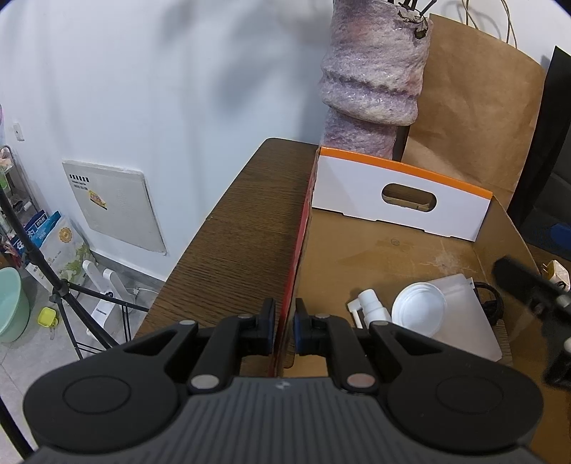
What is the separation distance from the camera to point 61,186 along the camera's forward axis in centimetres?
77.0

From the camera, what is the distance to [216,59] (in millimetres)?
381

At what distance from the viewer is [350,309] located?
21.1 cm

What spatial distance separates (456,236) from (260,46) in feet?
1.334

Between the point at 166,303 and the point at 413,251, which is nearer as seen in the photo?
the point at 166,303

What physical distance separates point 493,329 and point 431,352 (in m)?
0.221

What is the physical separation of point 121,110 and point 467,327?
2.420ft

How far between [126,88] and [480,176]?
0.707 metres

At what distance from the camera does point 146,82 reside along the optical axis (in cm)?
43.2

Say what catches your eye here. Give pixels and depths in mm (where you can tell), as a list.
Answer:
- white spray bottle (370, 309): 194 mm
- white round lid (420, 309): 176 mm
- open cardboard box (385, 253): 262 mm
- black cable (490, 304)
- tripod (60, 285): 478 mm
- translucent flat container (474, 322): 185 mm

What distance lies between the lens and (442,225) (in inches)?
10.98

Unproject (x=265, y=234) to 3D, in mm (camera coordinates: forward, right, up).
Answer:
(270, -19, 5)

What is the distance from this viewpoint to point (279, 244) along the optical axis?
10.28 inches

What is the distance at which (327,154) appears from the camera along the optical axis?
10.20 inches

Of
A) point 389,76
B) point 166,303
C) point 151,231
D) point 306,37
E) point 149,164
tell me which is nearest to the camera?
point 166,303

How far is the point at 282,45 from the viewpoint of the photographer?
343 mm

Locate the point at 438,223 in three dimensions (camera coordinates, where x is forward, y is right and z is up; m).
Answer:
(0.280, 0.183, 0.018)

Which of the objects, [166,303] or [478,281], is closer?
[166,303]
